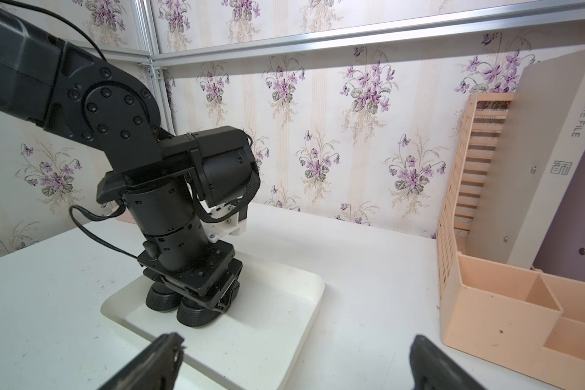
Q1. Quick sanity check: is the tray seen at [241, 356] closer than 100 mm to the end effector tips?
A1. No.

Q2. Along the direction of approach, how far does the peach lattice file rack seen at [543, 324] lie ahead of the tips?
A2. 10.6 cm.

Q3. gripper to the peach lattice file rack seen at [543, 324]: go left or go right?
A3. Right.

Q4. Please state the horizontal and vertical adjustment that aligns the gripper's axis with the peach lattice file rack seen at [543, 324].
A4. Right: 25.6 cm and down: 11.4 cm.

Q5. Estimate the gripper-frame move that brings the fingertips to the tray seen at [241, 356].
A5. Left: 5.9 cm, down: 19.6 cm and forward: 12.7 cm.

